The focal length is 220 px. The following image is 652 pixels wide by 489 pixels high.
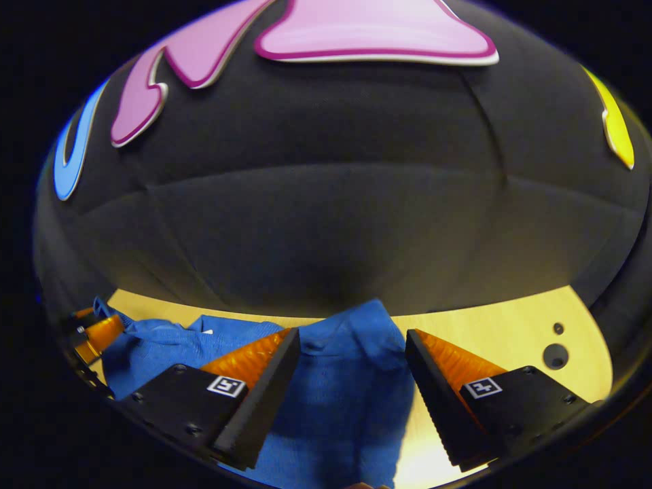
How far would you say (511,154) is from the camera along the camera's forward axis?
0.107 meters

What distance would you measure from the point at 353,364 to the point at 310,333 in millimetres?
73

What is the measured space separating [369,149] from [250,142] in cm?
8.5

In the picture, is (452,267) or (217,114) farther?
(452,267)

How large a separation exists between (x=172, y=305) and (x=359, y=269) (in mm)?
403

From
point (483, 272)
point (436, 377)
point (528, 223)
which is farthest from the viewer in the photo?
point (483, 272)

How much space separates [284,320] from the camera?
30.5 centimetres

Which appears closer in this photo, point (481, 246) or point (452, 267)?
point (481, 246)

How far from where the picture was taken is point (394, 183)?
14.7cm

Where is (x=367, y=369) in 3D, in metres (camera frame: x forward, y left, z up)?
(0.207, -0.043, -0.162)

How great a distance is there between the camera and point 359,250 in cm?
19.7

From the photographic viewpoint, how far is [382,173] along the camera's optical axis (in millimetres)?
143

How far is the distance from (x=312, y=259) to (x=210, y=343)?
233mm

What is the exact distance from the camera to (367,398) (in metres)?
0.178

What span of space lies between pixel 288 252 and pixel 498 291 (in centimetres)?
28.3

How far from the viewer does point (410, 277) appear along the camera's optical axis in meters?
0.218

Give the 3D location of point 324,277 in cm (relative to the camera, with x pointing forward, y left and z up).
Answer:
(23.1, 0.2, -4.0)

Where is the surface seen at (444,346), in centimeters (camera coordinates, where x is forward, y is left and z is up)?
(10.8, -7.3, -7.3)

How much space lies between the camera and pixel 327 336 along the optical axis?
0.249m

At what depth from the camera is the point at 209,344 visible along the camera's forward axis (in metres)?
0.264

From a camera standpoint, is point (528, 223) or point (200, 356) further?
point (200, 356)

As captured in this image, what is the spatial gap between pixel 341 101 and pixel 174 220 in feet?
0.675

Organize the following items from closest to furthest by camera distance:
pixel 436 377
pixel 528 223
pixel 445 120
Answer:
pixel 436 377 → pixel 445 120 → pixel 528 223
